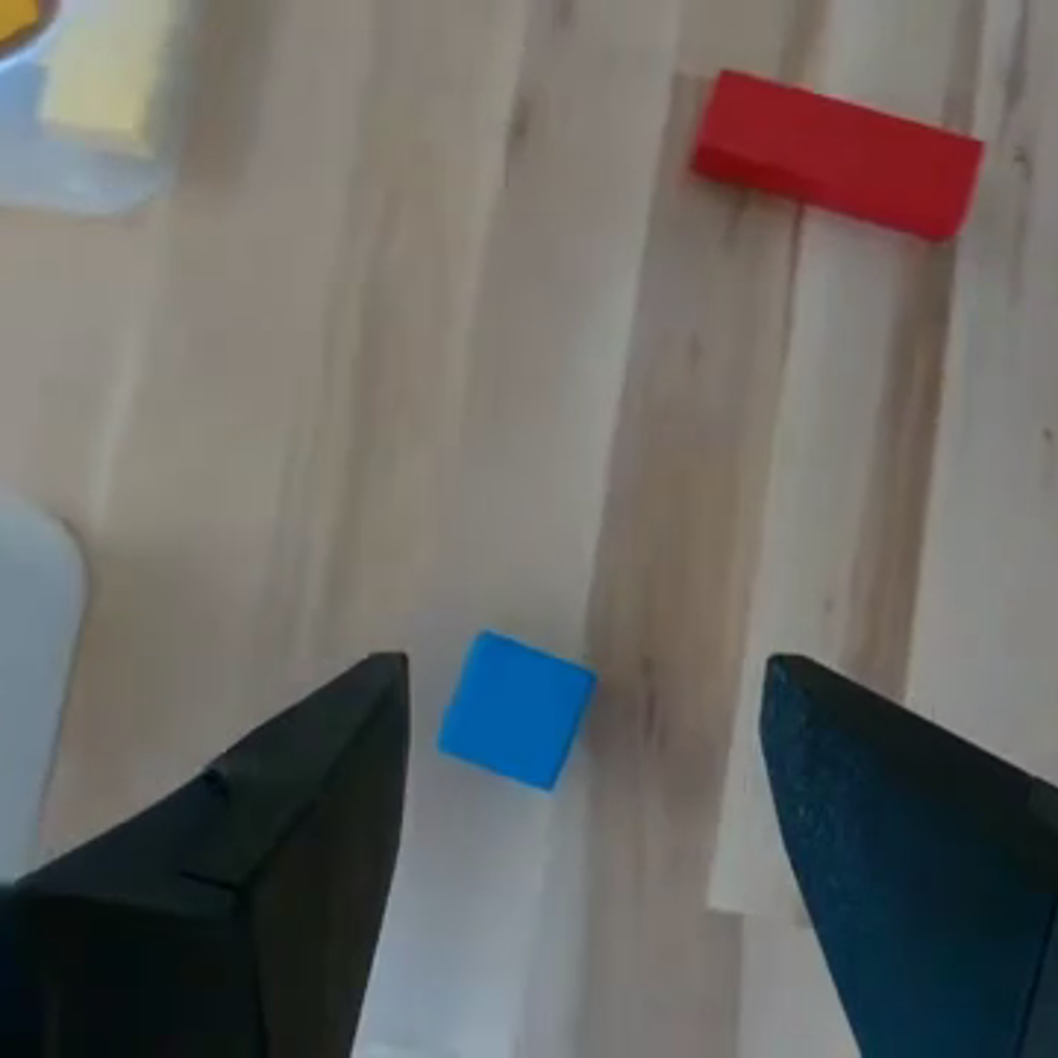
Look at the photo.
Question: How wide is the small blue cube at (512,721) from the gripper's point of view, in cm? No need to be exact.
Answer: 3 centimeters

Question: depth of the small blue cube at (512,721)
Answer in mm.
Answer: 228 millimeters

